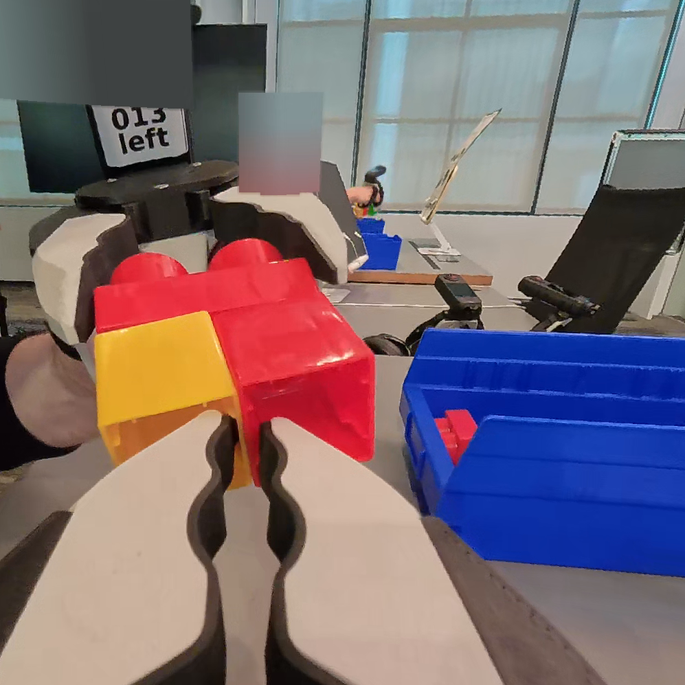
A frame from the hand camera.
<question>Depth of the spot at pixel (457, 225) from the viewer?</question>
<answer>Its depth is about 5377 millimeters.</answer>
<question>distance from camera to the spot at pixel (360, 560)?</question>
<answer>83 millimeters.</answer>
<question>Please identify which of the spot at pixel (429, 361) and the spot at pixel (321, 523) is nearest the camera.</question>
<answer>the spot at pixel (321, 523)</answer>
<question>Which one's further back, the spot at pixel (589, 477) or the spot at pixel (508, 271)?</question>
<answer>I'd go with the spot at pixel (508, 271).</answer>
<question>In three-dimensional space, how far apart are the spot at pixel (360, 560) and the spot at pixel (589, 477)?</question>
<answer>Looks like 282 millimeters.</answer>
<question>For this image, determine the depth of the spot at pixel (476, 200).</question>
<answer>It's roughly 5372 millimeters from the lens.</answer>
